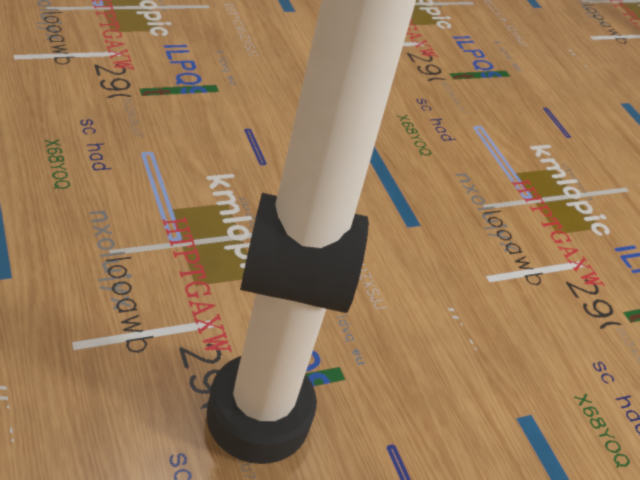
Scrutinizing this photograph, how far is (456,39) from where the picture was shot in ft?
3.585

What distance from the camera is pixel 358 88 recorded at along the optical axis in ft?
1.392

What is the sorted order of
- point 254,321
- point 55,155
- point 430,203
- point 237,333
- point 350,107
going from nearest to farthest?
point 350,107, point 254,321, point 237,333, point 55,155, point 430,203

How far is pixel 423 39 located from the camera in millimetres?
1076

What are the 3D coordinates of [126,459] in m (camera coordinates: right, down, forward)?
(-0.138, 0.156, 0.593)

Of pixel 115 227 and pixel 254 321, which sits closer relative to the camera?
pixel 254 321

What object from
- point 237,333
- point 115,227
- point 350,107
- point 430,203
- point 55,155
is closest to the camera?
point 350,107

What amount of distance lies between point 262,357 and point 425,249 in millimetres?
301

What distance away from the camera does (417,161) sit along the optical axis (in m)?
0.897

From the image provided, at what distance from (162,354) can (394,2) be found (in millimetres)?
367

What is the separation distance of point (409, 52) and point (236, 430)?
61.4 centimetres

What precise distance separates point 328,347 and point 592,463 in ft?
0.763

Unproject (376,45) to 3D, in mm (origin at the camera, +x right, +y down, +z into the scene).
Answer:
(28, -96, 413)

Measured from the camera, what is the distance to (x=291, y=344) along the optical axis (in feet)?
1.748

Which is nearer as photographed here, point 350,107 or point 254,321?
point 350,107

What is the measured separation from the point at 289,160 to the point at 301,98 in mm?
36

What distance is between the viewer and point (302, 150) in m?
0.451

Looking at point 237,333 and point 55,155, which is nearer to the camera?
point 237,333

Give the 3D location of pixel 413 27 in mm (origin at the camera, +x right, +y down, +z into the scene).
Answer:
(123, -279, 1092)

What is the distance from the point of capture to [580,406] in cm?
71.0

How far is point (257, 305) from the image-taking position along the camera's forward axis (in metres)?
0.528

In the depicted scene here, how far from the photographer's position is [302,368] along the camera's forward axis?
56.4 cm

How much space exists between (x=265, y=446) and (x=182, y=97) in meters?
0.439
